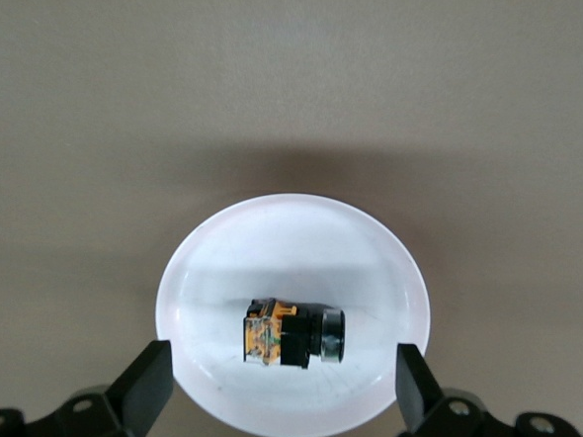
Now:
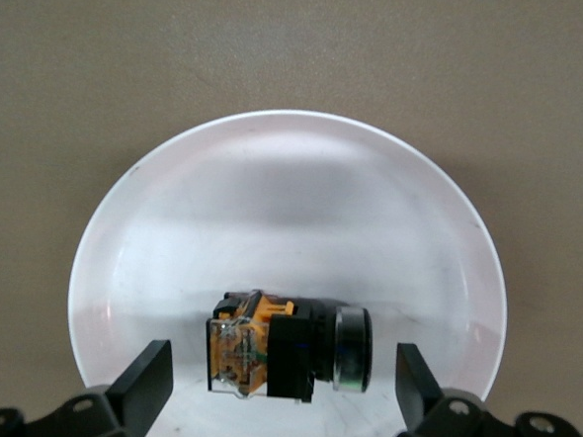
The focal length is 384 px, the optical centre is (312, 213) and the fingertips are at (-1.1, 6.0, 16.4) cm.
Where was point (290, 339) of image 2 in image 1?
[295, 330]
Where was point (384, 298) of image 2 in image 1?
[355, 303]
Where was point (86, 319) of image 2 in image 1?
[164, 317]
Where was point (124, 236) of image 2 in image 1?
[189, 265]
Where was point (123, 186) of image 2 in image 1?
[191, 238]
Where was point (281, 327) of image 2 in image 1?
[289, 323]
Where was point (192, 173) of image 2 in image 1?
[232, 226]
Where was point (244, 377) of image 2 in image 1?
[266, 353]
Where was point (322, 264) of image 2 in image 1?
[314, 281]
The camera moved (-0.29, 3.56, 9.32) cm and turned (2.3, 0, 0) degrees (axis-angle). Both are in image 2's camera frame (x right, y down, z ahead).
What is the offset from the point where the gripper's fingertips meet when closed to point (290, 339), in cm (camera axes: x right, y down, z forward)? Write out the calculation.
Same point in image 1: (295, 330)
Lens distortion: small
Without the rotation = (295, 330) rotated by (-2.3, 0, 0) degrees = (295, 347)
Shift in y = 347 - 339 = 8 px, too small to triangulate
Depth by eye ≈ 15.3 cm
Right of the camera = (x - centre x) × depth / focal length = (290 - 312) × 15.3 / 384 = -0.9 cm
Down from the camera = (y - centre y) × depth / focal length = (339 - 213) × 15.3 / 384 = 5.0 cm
From the fingertips = (right, down, depth) - fingertips = (-0.9, 5.0, 15.3) - (-1.1, 6.0, 16.4) = (0.2, -1.0, -1.1) cm
If I closed now, would that point be between the fingertips? maybe
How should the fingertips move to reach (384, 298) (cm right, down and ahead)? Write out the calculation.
Same point in image 1: (355, 303)
Lens distortion: small
Without the rotation = (355, 303) rotated by (-2.3, 0, 0) degrees = (355, 319)
Shift in x = 355 - 384 = -29 px
Pixels from centre = 355 - 312 = 43 px
Depth = (focal length × move right - pixels from centre × move ahead) / shift = (384 × (-0.29) - 43 × 9.32) / (-29) = (-111.36 - 400.76) / (-29) = -512.12 / (-29) = 17.7 cm
Right of the camera = (x - centre x) × depth / focal length = (384 - 312) × 17.7 / 384 = 3.3 cm
Down from the camera = (y - centre y) × depth / focal length = (298 - 213) × 17.7 / 384 = 3.9 cm
From the fingertips = (right, down, depth) - fingertips = (3.3, 3.9, 17.7) - (-1.1, 6.0, 16.4) = (4.4, -2.1, 1.3) cm
If I closed now, would that point be between the fingertips? no
